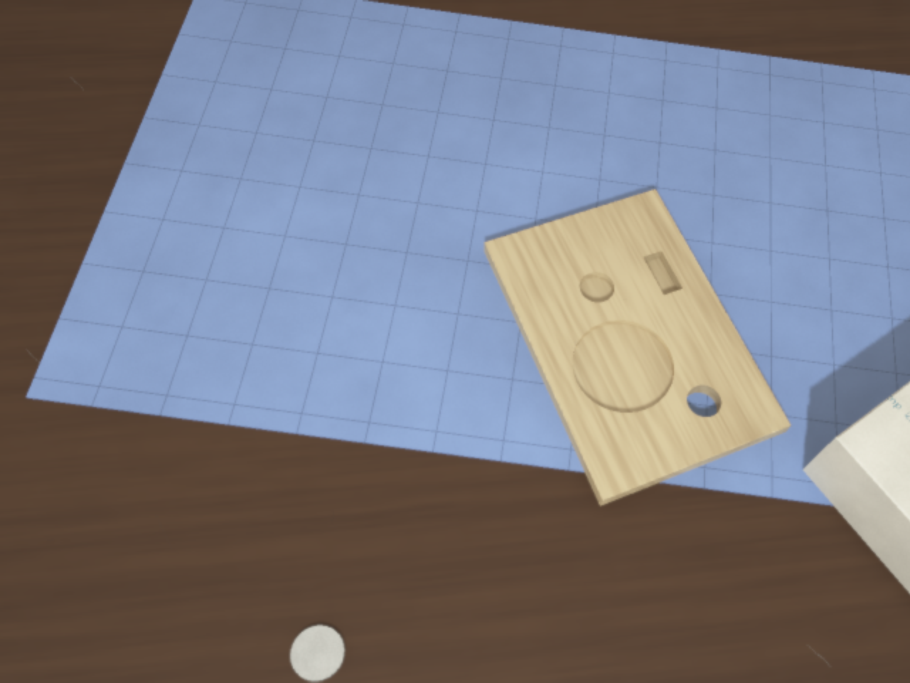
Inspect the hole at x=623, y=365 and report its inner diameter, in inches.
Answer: 2 inches
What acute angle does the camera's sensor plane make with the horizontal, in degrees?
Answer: 27 deg
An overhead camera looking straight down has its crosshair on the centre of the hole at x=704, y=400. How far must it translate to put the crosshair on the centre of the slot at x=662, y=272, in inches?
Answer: 3 inches
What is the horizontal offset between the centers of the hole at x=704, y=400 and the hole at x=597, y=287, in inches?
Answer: 3 inches
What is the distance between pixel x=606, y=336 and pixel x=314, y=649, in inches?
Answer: 8 inches
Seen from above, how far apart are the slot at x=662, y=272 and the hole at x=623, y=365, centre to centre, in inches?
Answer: 2 inches
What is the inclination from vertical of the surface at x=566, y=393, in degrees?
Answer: 90 deg
